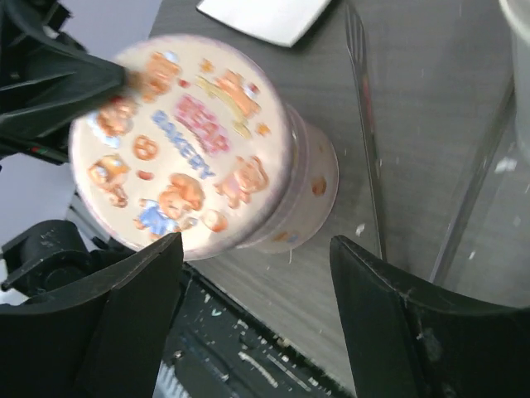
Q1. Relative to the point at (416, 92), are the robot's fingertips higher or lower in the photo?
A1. lower

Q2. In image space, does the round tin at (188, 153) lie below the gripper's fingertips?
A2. nope

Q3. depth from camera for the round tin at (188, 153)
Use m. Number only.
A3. 0.189

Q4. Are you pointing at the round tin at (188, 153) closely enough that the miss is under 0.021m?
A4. nope

